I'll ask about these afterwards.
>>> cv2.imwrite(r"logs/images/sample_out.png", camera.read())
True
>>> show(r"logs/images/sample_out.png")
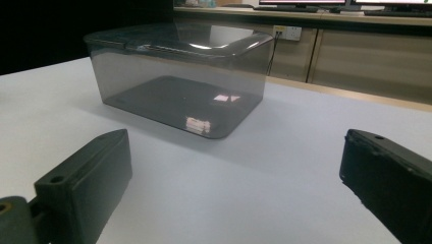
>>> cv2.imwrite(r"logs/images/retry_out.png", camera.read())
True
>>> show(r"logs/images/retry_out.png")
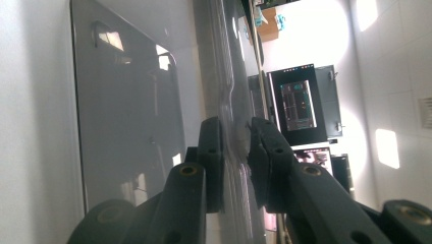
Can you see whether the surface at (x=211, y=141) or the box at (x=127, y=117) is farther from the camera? The box at (x=127, y=117)
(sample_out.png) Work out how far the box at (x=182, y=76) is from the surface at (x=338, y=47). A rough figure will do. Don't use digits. Fifty-four inches
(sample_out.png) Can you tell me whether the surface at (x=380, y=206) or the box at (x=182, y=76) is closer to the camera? The surface at (x=380, y=206)
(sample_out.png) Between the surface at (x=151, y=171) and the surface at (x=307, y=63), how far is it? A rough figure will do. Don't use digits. Fifty-six inches
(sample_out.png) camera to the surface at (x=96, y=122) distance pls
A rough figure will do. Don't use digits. Twelve inches
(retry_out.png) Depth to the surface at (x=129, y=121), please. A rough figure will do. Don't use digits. Seven inches
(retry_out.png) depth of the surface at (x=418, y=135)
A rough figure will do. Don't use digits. One hundred six inches
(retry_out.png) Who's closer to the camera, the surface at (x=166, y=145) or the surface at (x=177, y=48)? The surface at (x=166, y=145)
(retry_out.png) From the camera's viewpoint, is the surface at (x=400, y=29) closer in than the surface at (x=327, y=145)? No
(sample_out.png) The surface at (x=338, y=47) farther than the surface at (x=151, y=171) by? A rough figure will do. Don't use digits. Forty-three inches
